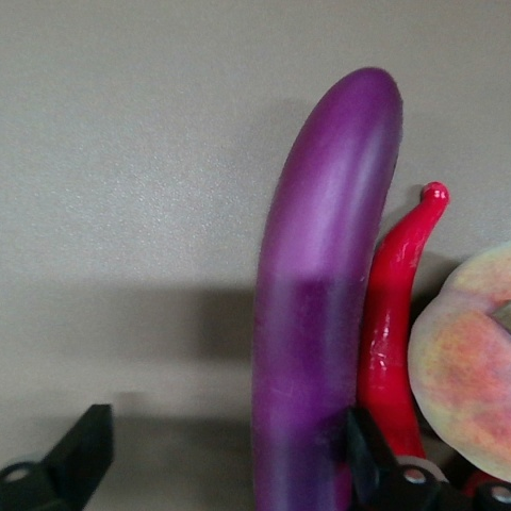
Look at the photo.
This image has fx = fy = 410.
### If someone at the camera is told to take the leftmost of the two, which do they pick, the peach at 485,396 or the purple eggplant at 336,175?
the purple eggplant

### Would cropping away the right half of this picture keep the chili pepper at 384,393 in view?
no

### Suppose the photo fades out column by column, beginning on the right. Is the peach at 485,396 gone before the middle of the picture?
yes

